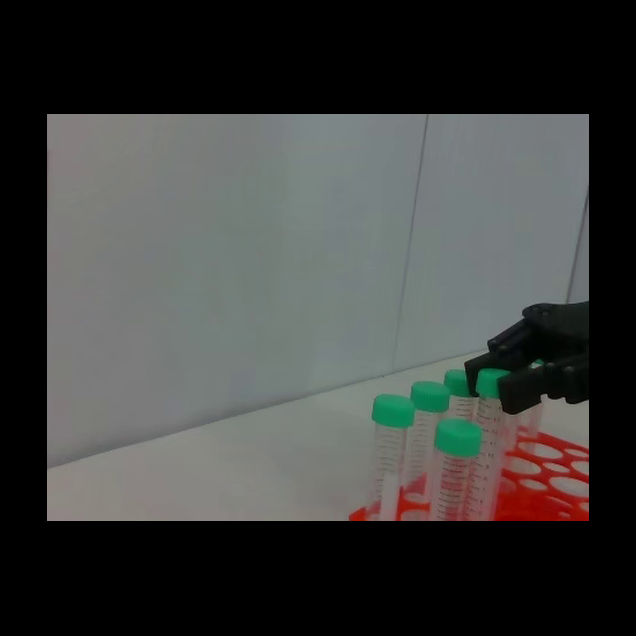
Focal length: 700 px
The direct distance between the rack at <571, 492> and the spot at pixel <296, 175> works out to 32.1 cm.
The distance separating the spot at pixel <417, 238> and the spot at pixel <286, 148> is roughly 20.5 cm.
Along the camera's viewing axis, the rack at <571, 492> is 46.2 cm out.
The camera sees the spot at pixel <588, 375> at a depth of 35.5 cm.
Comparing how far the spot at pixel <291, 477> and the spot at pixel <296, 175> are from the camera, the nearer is the spot at pixel <291, 477>.
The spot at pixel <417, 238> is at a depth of 72.9 cm.
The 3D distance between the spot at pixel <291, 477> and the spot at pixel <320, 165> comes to 26.8 cm.
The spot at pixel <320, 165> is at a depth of 61.1 cm.
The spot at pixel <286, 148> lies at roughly 58.0 cm from the camera.
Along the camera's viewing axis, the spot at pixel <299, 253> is 61.8 cm out.
